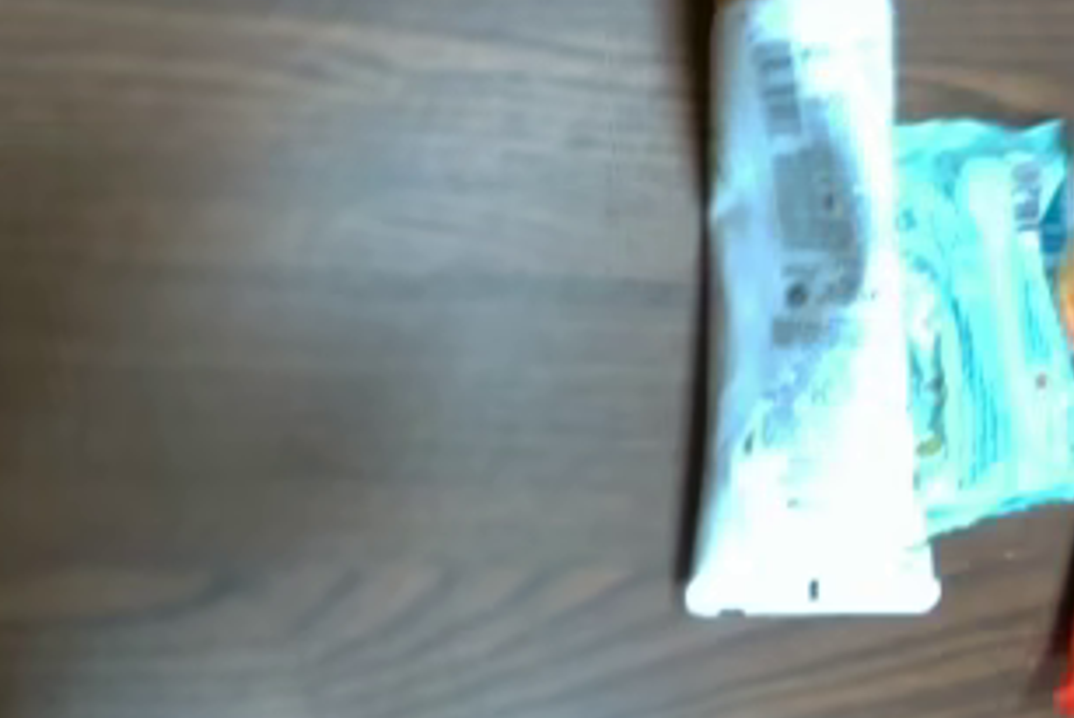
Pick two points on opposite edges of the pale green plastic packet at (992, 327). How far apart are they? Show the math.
Physical size ~ 12.2 cm
Endpoints: (974, 124), (1009, 511)
Size in pixels = sqrt((1009 - 974)**2 + (511 - 124)**2) = 389 px
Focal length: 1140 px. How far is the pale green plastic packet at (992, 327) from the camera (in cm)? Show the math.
Distance = focal length * physical size / size in pixels = 1140 * 12.2 / 389 = 35.8 cm
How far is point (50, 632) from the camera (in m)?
0.333
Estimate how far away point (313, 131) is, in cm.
32.9
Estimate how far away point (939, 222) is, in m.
0.344
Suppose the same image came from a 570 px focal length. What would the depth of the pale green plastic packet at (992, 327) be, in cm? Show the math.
Distance = focal length * physical size / size in pixels = 570 * 12.2 / 389 = 17.9 cm
